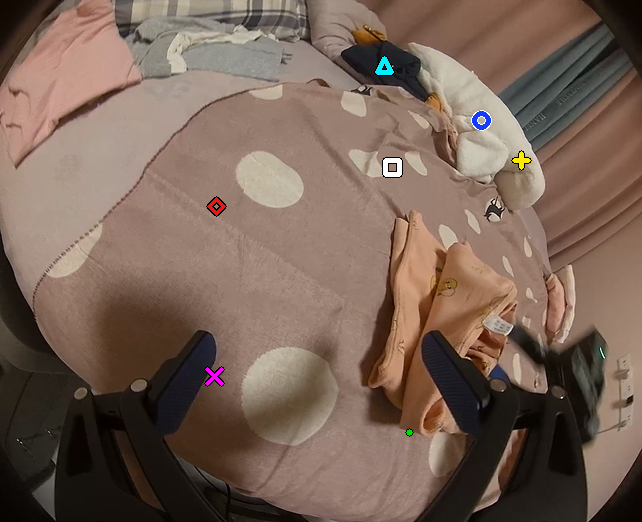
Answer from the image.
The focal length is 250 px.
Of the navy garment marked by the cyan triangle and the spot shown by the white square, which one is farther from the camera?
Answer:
navy garment marked by the cyan triangle
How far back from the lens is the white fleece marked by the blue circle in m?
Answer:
0.471
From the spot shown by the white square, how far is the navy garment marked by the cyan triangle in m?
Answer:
0.391
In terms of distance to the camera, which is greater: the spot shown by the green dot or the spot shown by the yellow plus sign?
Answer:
spot shown by the yellow plus sign
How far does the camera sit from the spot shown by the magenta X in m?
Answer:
0.124
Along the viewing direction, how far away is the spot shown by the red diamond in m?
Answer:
0.172
